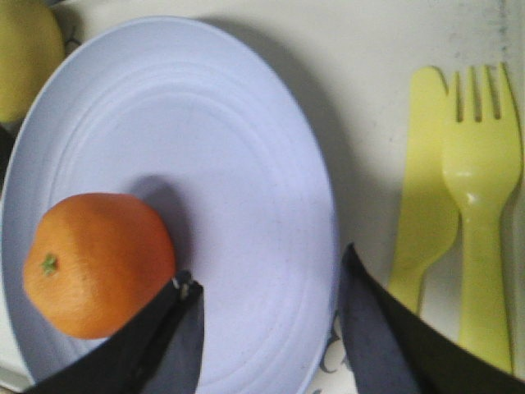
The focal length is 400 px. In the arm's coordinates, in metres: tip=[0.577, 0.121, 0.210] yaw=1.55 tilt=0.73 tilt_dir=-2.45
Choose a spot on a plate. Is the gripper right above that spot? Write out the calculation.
Plate: at (162, 111)
Where the gripper would land: (330, 286)
Gap right in the picture ≈ -0.100 m
Gap up in the picture ≈ 0.094 m
Picture right, in the arm's axes = (cos(yaw), sin(yaw)) = (cos(1.55), sin(1.55)) = (0.021, 1.000)
Picture up, in the arm's axes = (-sin(yaw), cos(yaw)) = (-1.000, 0.021)
Move = gap right × picture right + gap up × picture up = -0.100 × (0.021, 1.000) + 0.094 × (-1.000, 0.021) = (-0.096, -0.098) m
Goal = tip + move = (0.577, 0.121) + (-0.096, -0.098) = (0.481, 0.023) m
Length of the move = √((-0.096)² + (-0.098)²) = 0.137 m
Lined up (within 0.02 m)? 0.137 ≥ 0.02, so no
